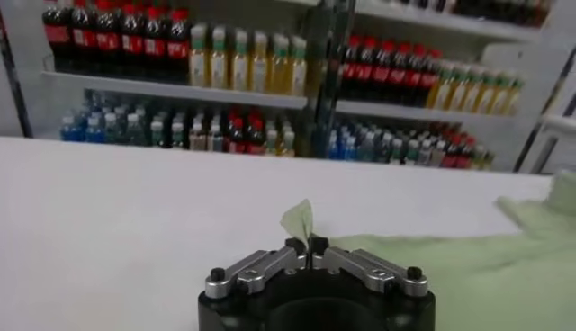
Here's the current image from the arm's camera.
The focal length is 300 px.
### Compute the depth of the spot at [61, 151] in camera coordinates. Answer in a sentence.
I'd estimate 36.6 centimetres.

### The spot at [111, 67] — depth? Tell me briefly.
100.0 centimetres or so.

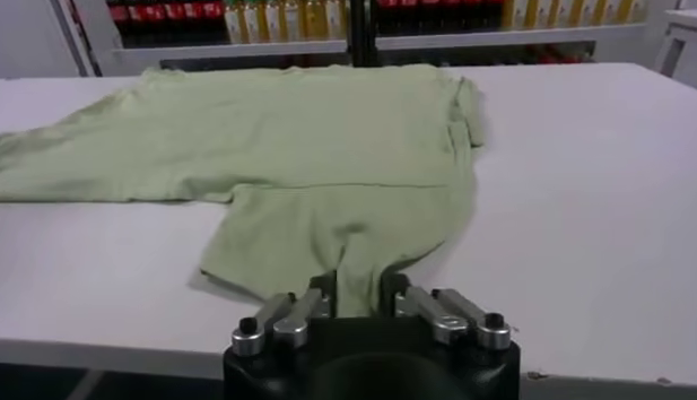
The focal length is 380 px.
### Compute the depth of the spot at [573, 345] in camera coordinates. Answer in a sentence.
I'd estimate 22.3 centimetres.

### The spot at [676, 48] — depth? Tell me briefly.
108.1 centimetres or so.

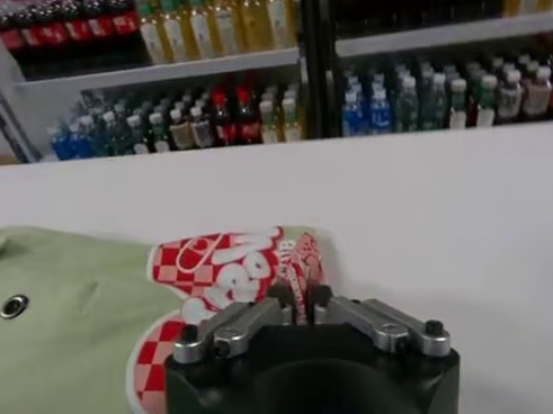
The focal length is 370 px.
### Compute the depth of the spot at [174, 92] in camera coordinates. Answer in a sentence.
I'd estimate 136.5 centimetres.

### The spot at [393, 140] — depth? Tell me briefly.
37.5 centimetres or so.

